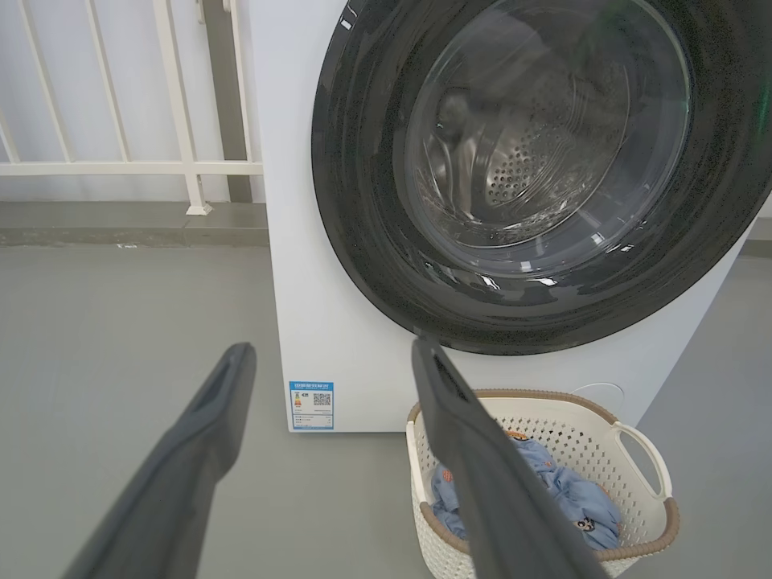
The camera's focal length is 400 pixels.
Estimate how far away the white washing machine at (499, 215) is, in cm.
41.9
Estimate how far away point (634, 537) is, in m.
0.439
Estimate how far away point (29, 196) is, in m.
1.313
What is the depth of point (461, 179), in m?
0.463
